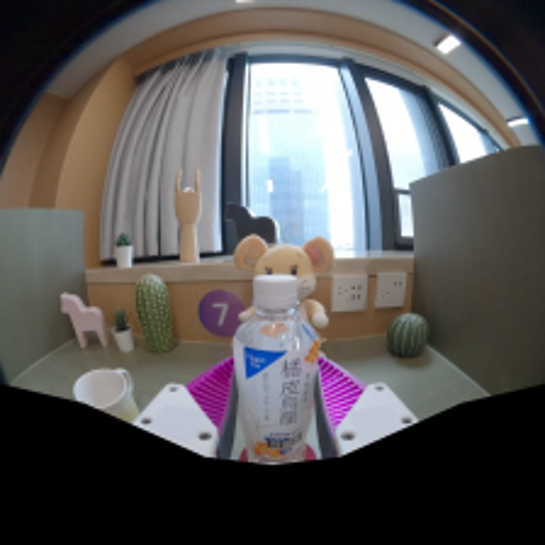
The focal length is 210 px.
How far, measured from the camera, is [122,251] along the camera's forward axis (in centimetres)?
48.8

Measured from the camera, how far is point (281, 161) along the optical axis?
1.057 meters

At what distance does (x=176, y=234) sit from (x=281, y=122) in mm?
879

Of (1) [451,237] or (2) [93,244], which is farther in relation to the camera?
(2) [93,244]

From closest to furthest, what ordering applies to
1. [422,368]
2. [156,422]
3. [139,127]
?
1. [156,422]
2. [422,368]
3. [139,127]

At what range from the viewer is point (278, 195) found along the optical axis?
1.084 meters

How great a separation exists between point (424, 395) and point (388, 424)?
0.299 metres

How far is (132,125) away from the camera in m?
0.684

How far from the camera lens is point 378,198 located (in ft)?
3.148

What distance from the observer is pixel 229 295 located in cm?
48.0

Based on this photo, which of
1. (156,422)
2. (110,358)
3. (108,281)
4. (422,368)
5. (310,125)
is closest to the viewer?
(156,422)

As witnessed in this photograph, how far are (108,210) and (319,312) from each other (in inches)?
36.43

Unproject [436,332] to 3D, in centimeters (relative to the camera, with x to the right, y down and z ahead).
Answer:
(37.2, 13.7, 36.0)

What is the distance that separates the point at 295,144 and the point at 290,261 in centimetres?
96.2

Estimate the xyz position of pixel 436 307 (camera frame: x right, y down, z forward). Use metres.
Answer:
(0.372, 0.082, 0.371)

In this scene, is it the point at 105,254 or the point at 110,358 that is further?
the point at 105,254

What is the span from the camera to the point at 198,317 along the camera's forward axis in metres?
0.492

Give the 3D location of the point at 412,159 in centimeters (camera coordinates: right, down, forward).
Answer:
(89.8, -72.5, 100.0)

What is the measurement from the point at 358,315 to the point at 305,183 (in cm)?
83.1

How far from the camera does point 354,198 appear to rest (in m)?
1.099

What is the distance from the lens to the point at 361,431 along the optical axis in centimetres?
6.1

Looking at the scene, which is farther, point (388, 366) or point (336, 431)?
point (388, 366)

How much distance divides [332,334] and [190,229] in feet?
1.542
